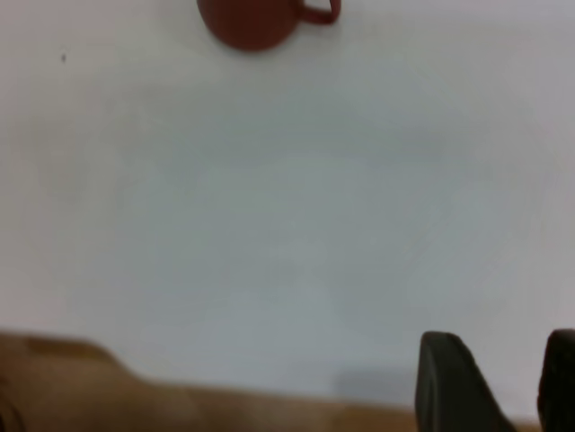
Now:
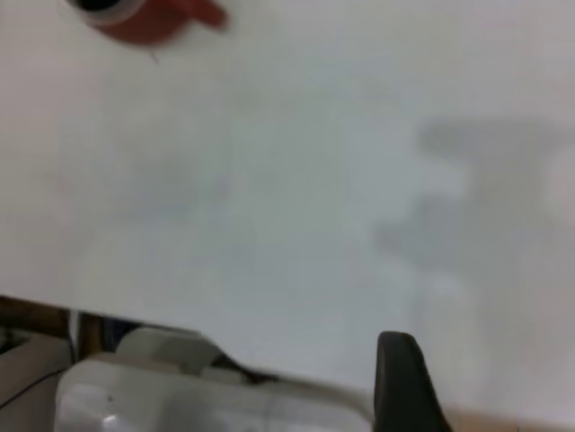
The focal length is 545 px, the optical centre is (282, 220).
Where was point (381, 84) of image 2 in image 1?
[288, 89]
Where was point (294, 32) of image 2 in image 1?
[210, 49]
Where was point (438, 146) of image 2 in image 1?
[342, 140]
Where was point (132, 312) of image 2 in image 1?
[21, 320]
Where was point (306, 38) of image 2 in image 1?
[221, 53]
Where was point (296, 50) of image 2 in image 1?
[212, 63]
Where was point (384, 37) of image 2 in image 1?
[289, 53]
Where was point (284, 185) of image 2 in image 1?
[199, 178]
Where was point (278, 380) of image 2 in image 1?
[187, 391]
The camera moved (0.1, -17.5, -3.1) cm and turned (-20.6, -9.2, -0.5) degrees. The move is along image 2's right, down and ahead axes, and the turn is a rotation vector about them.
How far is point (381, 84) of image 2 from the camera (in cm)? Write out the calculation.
Same point in image 1: (288, 89)
Lens distortion: small
Corrected for the turn = (288, 89) rotated by (20.6, 9.2, 0.5) degrees = (389, -154)
Shift in y = -154 - 84 = -238 px
Pixels from centre = -154 - 220 = -374 px
Depth = (focal length * move down - pixels from centre * move ahead) / shift = (545 * (-17.5) - (-374) * (-3.1)) / (-238) = (-9537.5 - 1159.4) / (-238) = -10696.9 / (-238) = 44.9 cm
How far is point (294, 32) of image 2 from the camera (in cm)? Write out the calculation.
Same point in image 1: (210, 49)
Lens distortion: small
Corrected for the turn = (210, 49) rotated by (20.6, 9.2, 0.5) degrees = (296, -204)
Shift in y = -204 - 32 = -236 px
Pixels from centre = -204 - 220 = -424 px
Depth = (focal length * move down - pixels from centre * move ahead) / shift = (545 * (-17.5) - (-424) * (-3.1)) / (-236) = (-9537.5 - 1314.4) / (-236) = -10851.9 / (-236) = 46.0 cm
